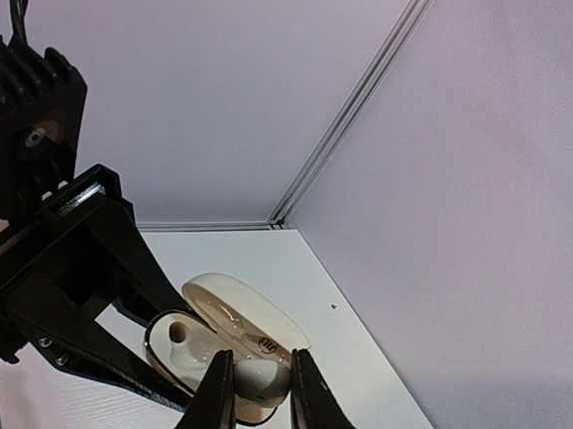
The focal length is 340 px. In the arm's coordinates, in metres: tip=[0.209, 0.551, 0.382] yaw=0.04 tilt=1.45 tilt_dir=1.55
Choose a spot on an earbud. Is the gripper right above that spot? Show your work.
Earbud: pixel (261, 379)
Where the gripper would land: (260, 364)
Gap right in the image ≈ -0.004 m
Gap up in the image ≈ -0.010 m
Image right, in the arm's axes = (cos(yaw), sin(yaw)) = (cos(0.04), sin(0.04)) = (0.999, 0.040)
Image up, in the arm's axes = (-sin(yaw), cos(yaw)) = (-0.040, 0.999)
Move = gap right · image right + gap up · image up = -0.004 · (0.999, 0.040) + (-0.010) · (-0.040, 0.999) = (-0.004, -0.010) m
New position = tip + move = (0.209, 0.551) + (-0.004, -0.010) = (0.205, 0.541) m
Length of the move = √((-0.004)² + (-0.010)²) = 0.011 m
Lined up (within 0.02 m)? 0.011 < 0.02, so yes
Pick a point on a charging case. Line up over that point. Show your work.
Charging case: pixel (241, 322)
Where the gripper would land: (260, 364)
Gap right in the image ≈ -0.005 m
Gap up in the image ≈ 0.016 m
Image right, in the arm's axes = (cos(yaw), sin(yaw)) = (cos(0.04), sin(0.04)) = (0.999, 0.040)
Image up, in the arm's axes = (-sin(yaw), cos(yaw)) = (-0.040, 0.999)
Move = gap right · image right + gap up · image up = -0.005 · (0.999, 0.040) + 0.016 · (-0.040, 0.999) = (-0.006, 0.016) m
New position = tip + move = (0.209, 0.551) + (-0.006, 0.016) = (0.203, 0.567) m
Length of the move = √((-0.006)² + 0.016²) = 0.017 m
Already lined up (within 0.02 m)? 0.017 < 0.02, so yes
